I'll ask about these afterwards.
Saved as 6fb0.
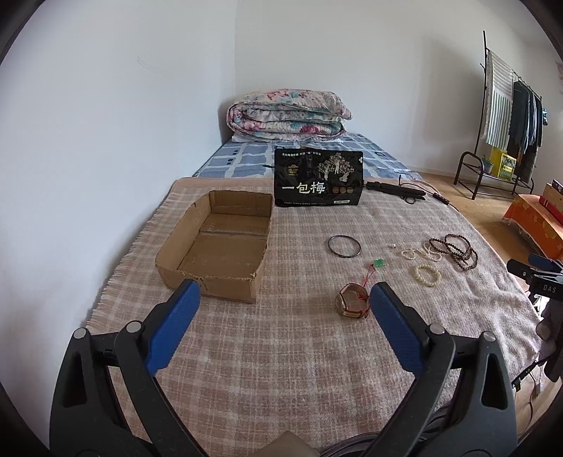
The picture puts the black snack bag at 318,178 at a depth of 54.3 cm.
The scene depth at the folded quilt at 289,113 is 116.0 cm.
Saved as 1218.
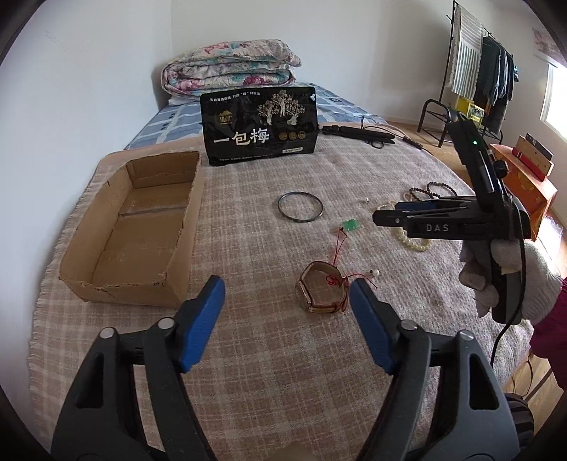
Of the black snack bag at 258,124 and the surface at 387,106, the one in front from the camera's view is the black snack bag at 258,124.
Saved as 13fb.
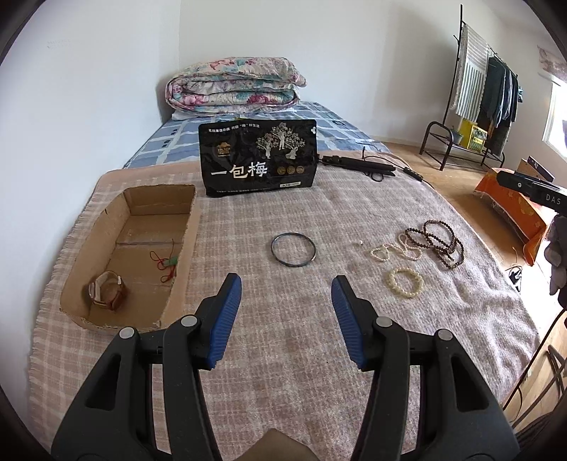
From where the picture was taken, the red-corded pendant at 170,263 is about 29.0 cm away.
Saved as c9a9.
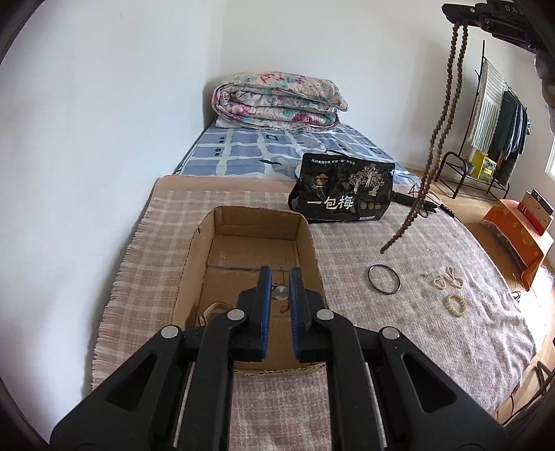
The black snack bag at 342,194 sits 43.9 cm from the camera.
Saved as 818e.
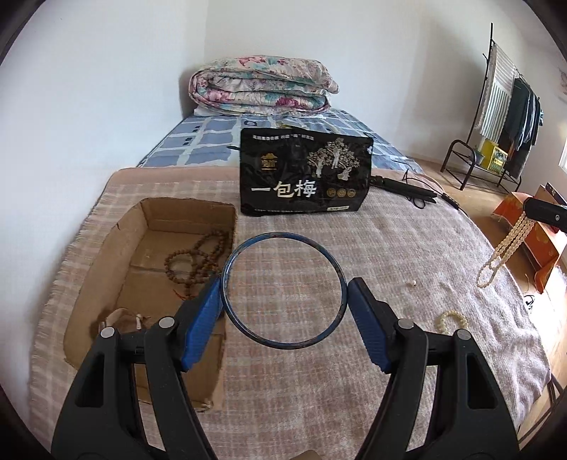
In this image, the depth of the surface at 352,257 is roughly 32.7 cm.
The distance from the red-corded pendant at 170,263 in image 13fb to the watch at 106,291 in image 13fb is 11.8 cm.
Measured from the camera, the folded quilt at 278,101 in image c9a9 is 100.9 cm away.
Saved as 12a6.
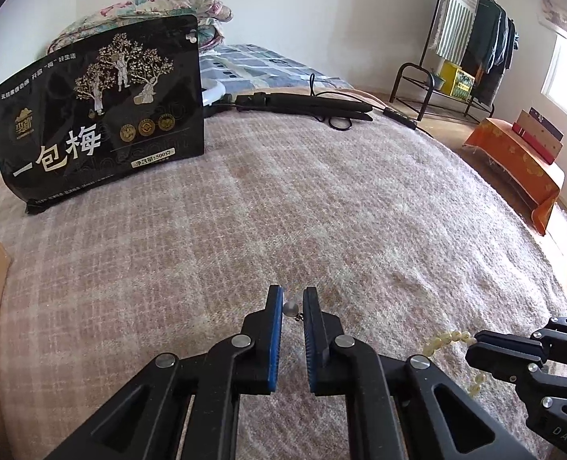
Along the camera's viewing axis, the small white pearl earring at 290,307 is 14.1 cm out.
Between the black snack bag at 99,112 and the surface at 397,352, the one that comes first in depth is the surface at 397,352.
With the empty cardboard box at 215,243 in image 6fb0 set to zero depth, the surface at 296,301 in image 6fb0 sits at -10.6 cm.
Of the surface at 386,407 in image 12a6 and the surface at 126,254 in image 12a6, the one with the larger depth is the surface at 126,254 in image 12a6.
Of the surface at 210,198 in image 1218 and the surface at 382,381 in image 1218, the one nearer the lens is the surface at 382,381 in image 1218.
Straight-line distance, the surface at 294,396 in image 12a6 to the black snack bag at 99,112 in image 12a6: 26.7 cm.
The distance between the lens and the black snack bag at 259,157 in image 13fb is 41.8 cm.
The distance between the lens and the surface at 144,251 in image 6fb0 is 39.8 cm.
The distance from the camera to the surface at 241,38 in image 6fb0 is 120.0 cm.
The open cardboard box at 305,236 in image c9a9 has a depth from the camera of 34.6 cm.
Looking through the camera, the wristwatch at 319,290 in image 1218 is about 23.3 cm away.
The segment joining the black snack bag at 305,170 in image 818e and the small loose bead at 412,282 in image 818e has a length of 25.5 cm.
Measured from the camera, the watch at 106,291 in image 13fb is 23.1 cm away.
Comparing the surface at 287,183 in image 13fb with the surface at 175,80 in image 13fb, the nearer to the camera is the surface at 287,183 in image 13fb.
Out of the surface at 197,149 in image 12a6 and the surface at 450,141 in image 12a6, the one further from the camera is the surface at 450,141 in image 12a6.
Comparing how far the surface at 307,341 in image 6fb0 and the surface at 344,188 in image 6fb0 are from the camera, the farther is the surface at 344,188 in image 6fb0.
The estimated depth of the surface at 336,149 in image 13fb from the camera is 71.4 cm.
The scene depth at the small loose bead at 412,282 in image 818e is 29.3 cm.
